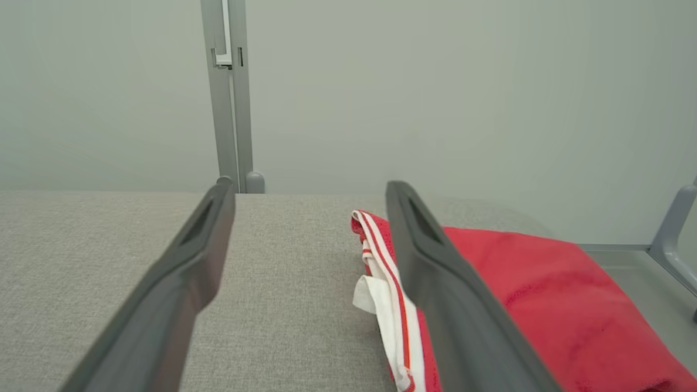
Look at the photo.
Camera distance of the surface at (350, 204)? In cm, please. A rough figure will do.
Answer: 49 cm
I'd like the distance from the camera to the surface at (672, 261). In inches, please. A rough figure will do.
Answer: 39 in
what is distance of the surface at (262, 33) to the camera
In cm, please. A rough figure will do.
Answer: 66 cm
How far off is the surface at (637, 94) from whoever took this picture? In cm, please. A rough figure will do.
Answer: 81 cm
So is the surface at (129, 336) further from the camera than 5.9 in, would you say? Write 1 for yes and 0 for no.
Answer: 0
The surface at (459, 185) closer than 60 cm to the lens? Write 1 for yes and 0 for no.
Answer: 0
